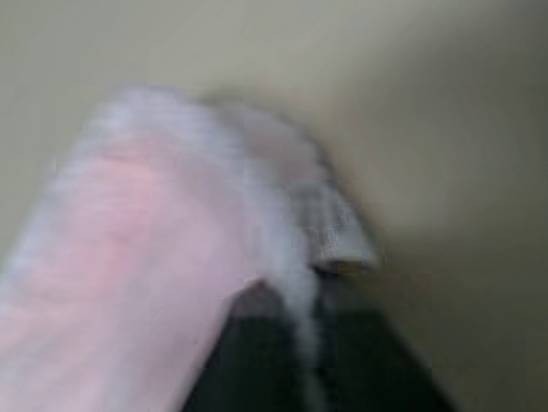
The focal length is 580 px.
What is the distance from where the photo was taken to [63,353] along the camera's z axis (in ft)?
0.48

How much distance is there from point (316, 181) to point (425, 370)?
0.05 meters

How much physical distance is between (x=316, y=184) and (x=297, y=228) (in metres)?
0.01

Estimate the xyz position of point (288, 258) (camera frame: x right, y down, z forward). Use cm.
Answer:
(0.2, 0.9, 9.4)

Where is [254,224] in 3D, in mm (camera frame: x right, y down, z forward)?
(-4, 3, 105)

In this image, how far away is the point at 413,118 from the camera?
0.350 feet

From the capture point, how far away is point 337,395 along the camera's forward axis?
63 millimetres

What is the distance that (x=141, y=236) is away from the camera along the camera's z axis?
0.429ft

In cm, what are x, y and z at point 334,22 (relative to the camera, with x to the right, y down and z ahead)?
(1.3, -3.9, 12.7)

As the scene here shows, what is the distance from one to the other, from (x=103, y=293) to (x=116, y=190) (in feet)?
0.08

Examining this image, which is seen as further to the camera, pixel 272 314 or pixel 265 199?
pixel 265 199

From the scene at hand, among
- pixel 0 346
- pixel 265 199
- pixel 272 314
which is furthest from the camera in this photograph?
pixel 0 346

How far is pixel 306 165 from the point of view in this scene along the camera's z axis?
111mm

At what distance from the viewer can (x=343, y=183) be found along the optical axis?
10.8 cm

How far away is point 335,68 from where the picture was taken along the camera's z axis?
0.397 ft

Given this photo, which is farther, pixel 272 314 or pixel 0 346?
pixel 0 346

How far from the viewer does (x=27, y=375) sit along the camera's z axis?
154 mm

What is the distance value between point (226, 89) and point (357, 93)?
0.113 ft

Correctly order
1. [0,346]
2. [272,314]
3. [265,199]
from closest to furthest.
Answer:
[272,314] < [265,199] < [0,346]

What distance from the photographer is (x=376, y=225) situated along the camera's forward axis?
4.05 inches

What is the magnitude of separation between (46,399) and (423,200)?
11.0cm
